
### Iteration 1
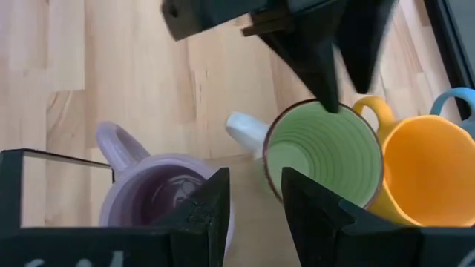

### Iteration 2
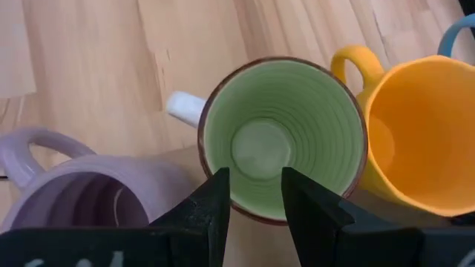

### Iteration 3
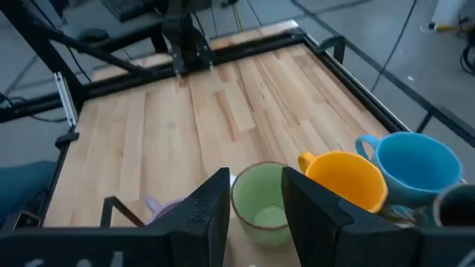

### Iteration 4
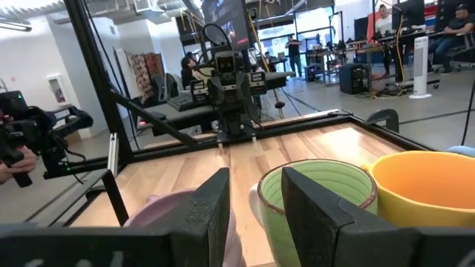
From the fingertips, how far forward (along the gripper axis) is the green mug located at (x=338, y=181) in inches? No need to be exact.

3 in

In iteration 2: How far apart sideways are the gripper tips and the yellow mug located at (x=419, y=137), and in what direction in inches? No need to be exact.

5 in to the right

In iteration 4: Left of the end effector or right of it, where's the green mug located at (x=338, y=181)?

Right

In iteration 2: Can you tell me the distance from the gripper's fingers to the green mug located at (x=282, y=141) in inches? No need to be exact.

3 in

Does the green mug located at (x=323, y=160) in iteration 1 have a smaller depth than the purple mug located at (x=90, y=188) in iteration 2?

No

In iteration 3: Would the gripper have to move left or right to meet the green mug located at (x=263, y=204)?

Right

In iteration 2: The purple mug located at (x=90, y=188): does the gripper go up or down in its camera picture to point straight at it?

Down

